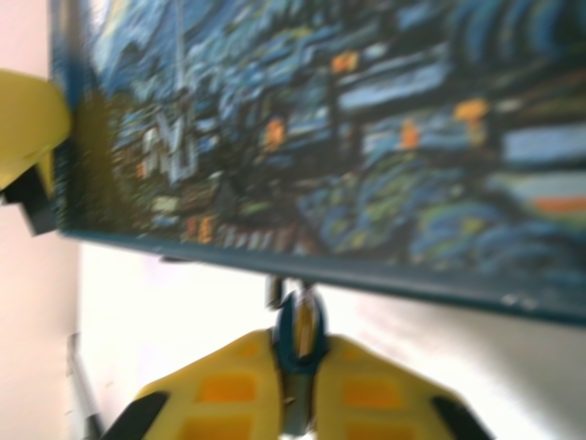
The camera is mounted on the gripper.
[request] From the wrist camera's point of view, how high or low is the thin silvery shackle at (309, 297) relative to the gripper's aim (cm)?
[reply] up by 2.4 centimetres
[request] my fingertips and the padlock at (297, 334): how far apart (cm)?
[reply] around 2.0 centimetres
